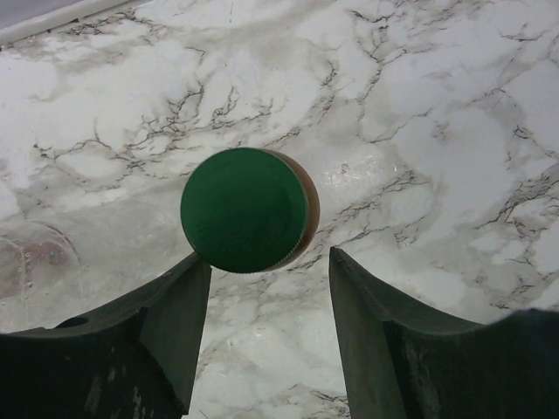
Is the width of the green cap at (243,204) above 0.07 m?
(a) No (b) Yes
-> a
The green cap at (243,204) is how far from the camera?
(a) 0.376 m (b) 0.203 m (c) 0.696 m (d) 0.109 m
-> d
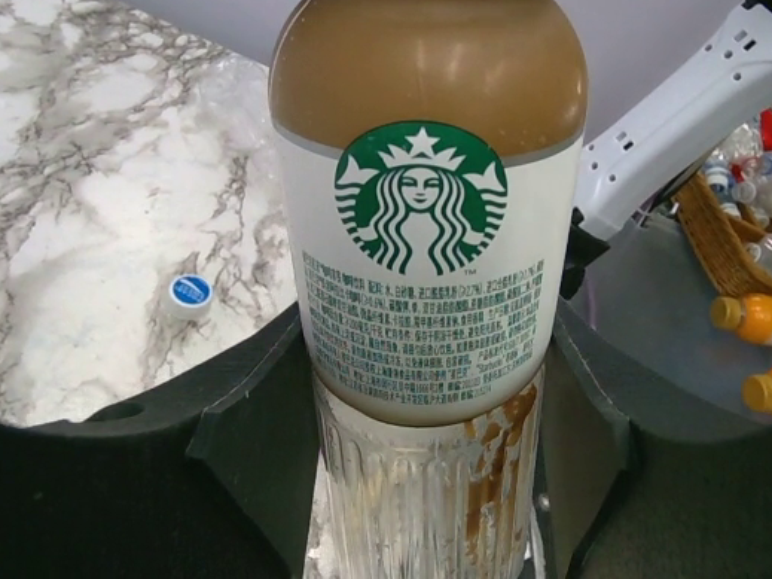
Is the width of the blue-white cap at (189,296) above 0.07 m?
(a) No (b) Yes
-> a
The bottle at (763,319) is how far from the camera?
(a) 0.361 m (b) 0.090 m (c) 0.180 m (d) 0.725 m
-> d
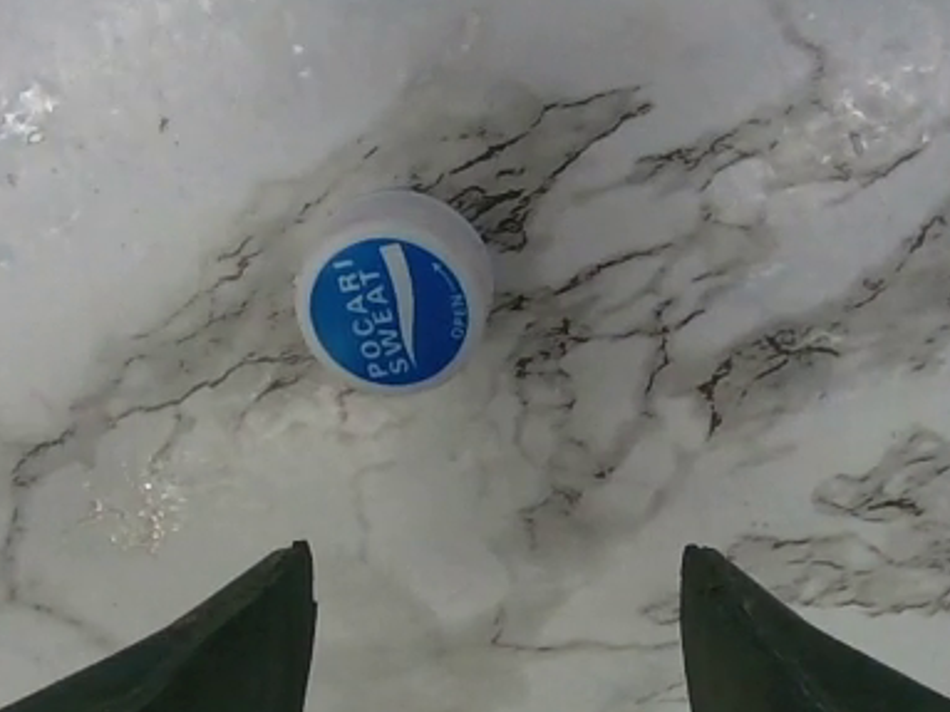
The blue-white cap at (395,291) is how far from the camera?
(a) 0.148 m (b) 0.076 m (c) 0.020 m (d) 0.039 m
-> a
